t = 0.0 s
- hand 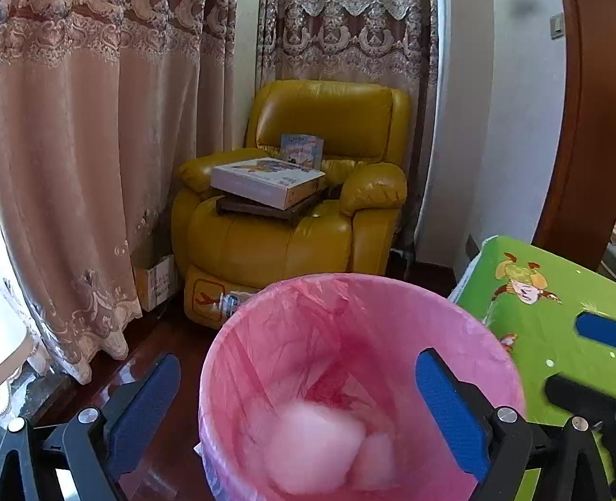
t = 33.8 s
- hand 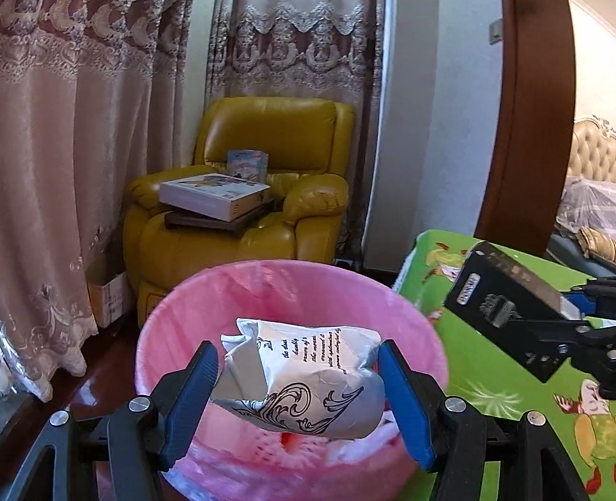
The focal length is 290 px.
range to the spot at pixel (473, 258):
14.3 cm
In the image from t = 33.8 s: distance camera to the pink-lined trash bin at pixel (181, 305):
24.7 cm
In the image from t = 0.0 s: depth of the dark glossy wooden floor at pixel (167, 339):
108.3 cm
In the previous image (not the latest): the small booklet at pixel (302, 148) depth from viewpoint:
125.8 cm
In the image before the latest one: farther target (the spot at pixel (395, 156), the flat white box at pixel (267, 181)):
the spot at pixel (395, 156)
